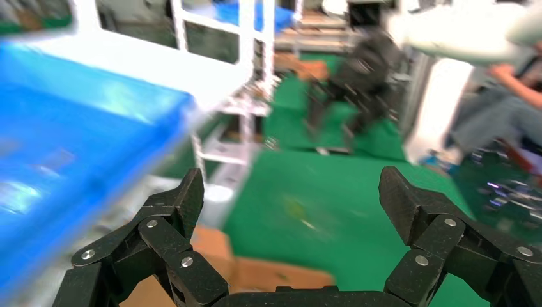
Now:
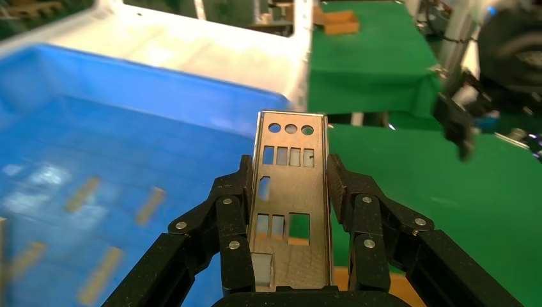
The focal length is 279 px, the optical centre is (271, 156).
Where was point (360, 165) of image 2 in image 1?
[296, 182]
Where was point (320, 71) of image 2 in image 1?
[285, 107]
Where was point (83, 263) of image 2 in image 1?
out of view
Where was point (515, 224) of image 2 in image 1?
hidden
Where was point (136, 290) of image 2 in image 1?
on the gripper
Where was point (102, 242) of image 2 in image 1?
out of view
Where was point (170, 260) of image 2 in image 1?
on the gripper
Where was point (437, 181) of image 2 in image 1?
[360, 199]
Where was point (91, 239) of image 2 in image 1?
out of view
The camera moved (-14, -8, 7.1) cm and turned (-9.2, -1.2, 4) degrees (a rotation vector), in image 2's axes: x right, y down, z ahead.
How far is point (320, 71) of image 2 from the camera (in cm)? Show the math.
Match in image 1: (285, 107)
Lens distortion: small
Corrected for the turn = (285, 107) rotated by (9.2, 1.2, -4) degrees = (286, 58)
Disparity in x = 286 − 320 = -34 px
Pixels from centre = 286 − 271 = 15 px
Depth = (focal length × move right − pixels from centre × move ahead) ÷ disparity = (279 × (-14) − 15 × 7.1) ÷ (-34) = (-3906 − 106.5) ÷ (-34) = -4012.5 ÷ (-34) = 118.0 cm
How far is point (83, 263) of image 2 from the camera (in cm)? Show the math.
Match in image 1: out of view, so can't triangulate
Depth by eye ≈ 23.6 cm
